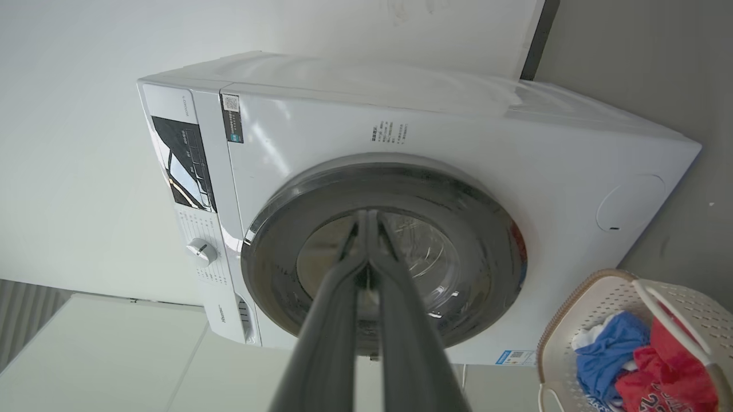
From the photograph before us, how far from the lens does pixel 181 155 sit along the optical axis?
16.75 inches

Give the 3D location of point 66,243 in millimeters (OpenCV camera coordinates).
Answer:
(-1446, 198, 1324)

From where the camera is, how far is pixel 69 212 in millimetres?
1216

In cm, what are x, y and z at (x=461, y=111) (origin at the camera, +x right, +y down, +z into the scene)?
(13.0, -12.1, 37.3)

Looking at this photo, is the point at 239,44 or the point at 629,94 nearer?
the point at 629,94

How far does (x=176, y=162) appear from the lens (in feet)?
1.426

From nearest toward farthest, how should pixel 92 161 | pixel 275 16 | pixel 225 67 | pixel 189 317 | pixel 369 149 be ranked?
pixel 369 149, pixel 225 67, pixel 275 16, pixel 92 161, pixel 189 317

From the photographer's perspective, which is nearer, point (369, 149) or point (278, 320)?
point (369, 149)

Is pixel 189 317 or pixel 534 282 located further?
pixel 189 317

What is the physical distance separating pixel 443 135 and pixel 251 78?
302 mm

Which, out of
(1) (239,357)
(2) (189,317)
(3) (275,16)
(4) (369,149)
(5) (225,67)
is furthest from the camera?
(2) (189,317)

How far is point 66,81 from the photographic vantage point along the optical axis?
3.020ft

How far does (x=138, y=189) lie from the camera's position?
114.1 centimetres

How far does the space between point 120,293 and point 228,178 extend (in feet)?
5.375

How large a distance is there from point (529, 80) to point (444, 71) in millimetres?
317

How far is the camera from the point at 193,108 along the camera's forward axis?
380 millimetres

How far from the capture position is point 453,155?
15.68 inches

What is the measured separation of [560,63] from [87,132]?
158.8cm

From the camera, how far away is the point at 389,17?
81.1 centimetres

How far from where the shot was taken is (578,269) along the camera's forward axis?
1.694 feet

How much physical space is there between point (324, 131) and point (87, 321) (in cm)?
184.6

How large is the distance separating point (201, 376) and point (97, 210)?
86.4 cm

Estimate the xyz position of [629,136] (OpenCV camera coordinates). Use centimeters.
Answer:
(37.3, -9.3, 38.1)
